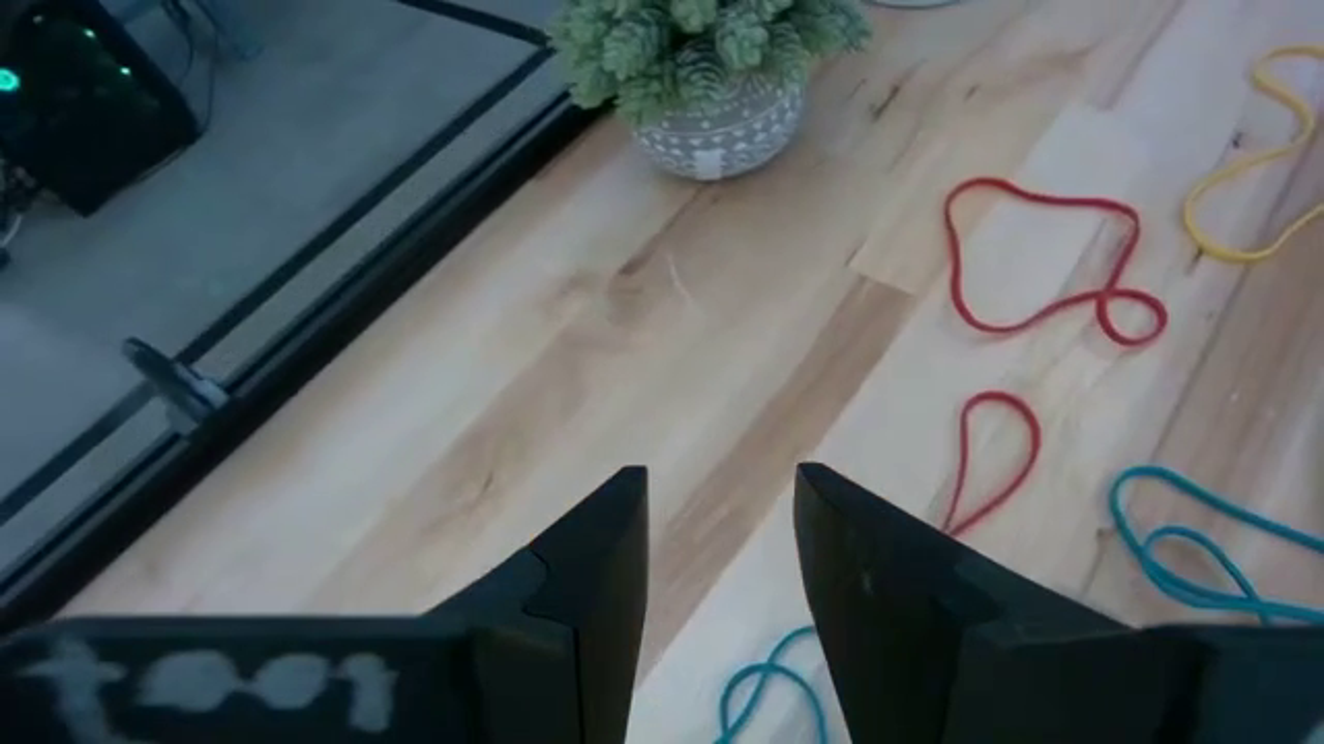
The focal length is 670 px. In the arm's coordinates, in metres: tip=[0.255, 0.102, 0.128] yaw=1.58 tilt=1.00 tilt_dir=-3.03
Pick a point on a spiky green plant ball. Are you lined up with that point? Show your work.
Spiky green plant ball: pixel (654, 54)
Going straight down, the gripper lands at: (766, 684)
Offset right in the image ≈ -0.021 m
Offset up in the image ≈ 0.219 m
Image right, in the arm's axes = (cos(yaw), sin(yaw)) = (cos(1.58), sin(1.58)) = (-0.009, 1.000)
Image up, in the arm's axes = (-sin(yaw), cos(yaw)) = (-1.000, -0.009)
Move = offset right × image right + offset up × image up = -0.021 × (-0.009, 1.000) + 0.219 × (-1.000, -0.009) = (-0.219, -0.023) m
Target = tip + move = (0.255, 0.102) + (-0.219, -0.023) = (0.036, 0.079) m
Length of the move = √((-0.219)² + (-0.023)²) = 0.220 m
Lined up (within 0.02 m)? 0.220 ≥ 0.02, so no
